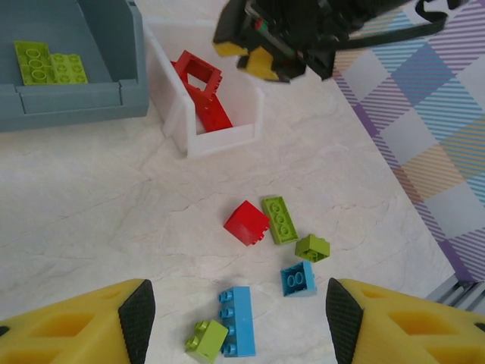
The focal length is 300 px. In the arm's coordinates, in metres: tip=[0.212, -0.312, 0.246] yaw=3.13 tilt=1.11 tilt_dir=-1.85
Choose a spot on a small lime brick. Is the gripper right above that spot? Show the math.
Small lime brick: pixel (207, 338)
Where the gripper would land: (121, 351)
Gap right in the image ≈ 0.068 m
Gap up in the image ≈ 0.010 m
Image right, in the arm's axes = (cos(yaw), sin(yaw)) = (cos(3.13), sin(3.13)) = (-1.000, 0.012)
Image up, in the arm's axes = (-sin(yaw), cos(yaw)) = (-0.012, -1.000)
Move = gap right * image right + gap up * image up = 0.068 * (-1.000, 0.012) + 0.010 * (-0.012, -1.000) = (-0.068, -0.009) m
Goal = tip + move = (0.212, -0.312) + (-0.068, -0.009) = (0.144, -0.321) m
Length of the move = sqrt((-0.068)^2 + (-0.009)^2) = 0.069 m
Lined up (within 0.02 m)? 0.069 >= 0.02, so no
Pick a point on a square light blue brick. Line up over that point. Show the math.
Square light blue brick: pixel (298, 278)
Where the gripper would land: (121, 351)
Gap right in the image ≈ 0.177 m
Gap up in the image ≈ 0.077 m
Image right, in the arm's axes = (cos(yaw), sin(yaw)) = (cos(3.13), sin(3.13)) = (-1.000, 0.012)
Image up, in the arm's axes = (-sin(yaw), cos(yaw)) = (-0.012, -1.000)
Move = gap right * image right + gap up * image up = 0.177 * (-1.000, 0.012) + 0.077 * (-0.012, -1.000) = (-0.178, -0.075) m
Goal = tip + move = (0.212, -0.312) + (-0.178, -0.075) = (0.034, -0.387) m
Length of the move = sqrt((-0.178)^2 + (-0.075)^2) = 0.193 m
Lined up to begin with (within 0.02 m)? 0.193 >= 0.02, so no
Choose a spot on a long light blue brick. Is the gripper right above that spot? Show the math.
Long light blue brick: pixel (237, 331)
Where the gripper would land: (121, 351)
Gap right in the image ≈ 0.098 m
Gap up in the image ≈ 0.018 m
Image right, in the arm's axes = (cos(yaw), sin(yaw)) = (cos(3.13), sin(3.13)) = (-1.000, 0.012)
Image up, in the arm's axes = (-sin(yaw), cos(yaw)) = (-0.012, -1.000)
Move = gap right * image right + gap up * image up = 0.098 * (-1.000, 0.012) + 0.018 * (-0.012, -1.000) = (-0.098, -0.017) m
Goal = tip + move = (0.212, -0.312) + (-0.098, -0.017) = (0.114, -0.329) m
Length of the move = sqrt((-0.098)^2 + (-0.017)^2) = 0.099 m
Lined up (within 0.02 m)? 0.099 >= 0.02, so no
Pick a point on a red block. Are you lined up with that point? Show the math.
Red block: pixel (246, 223)
Where the gripper would land: (121, 351)
Gap right in the image ≈ 0.111 m
Gap up in the image ≈ 0.134 m
Image right, in the arm's axes = (cos(yaw), sin(yaw)) = (cos(3.13), sin(3.13)) = (-1.000, 0.012)
Image up, in the arm's axes = (-sin(yaw), cos(yaw)) = (-0.012, -1.000)
Move = gap right * image right + gap up * image up = 0.111 * (-1.000, 0.012) + 0.134 * (-0.012, -1.000) = (-0.113, -0.133) m
Goal = tip + move = (0.212, -0.312) + (-0.113, -0.133) = (0.099, -0.445) m
Length of the move = sqrt((-0.113)^2 + (-0.133)^2) = 0.175 m
Lined up (within 0.02 m)? 0.175 >= 0.02, so no
